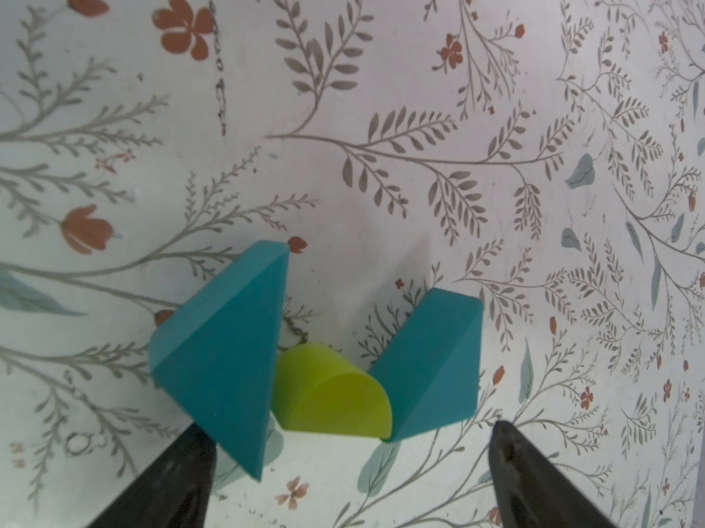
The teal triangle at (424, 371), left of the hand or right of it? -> Right.
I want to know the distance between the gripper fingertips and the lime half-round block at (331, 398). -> 0.013m.
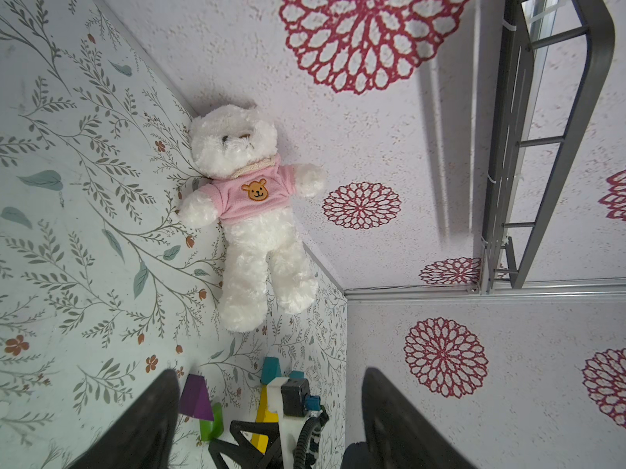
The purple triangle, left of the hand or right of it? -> Left.
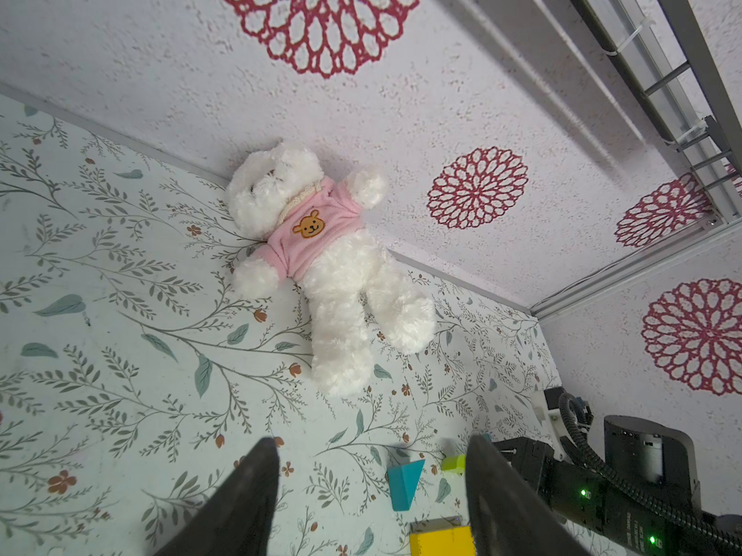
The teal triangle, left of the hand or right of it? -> Right.
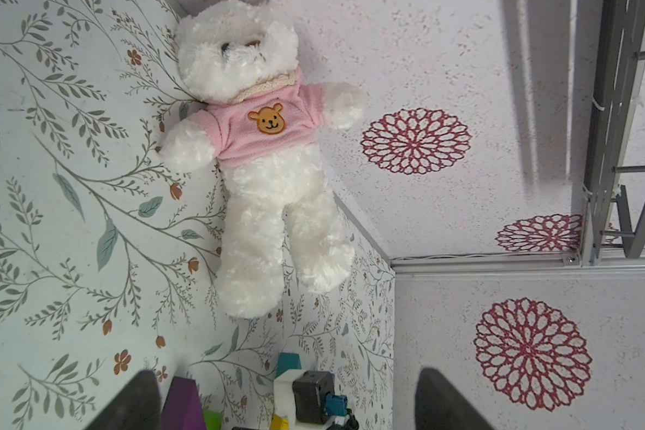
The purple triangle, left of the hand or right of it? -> Left.
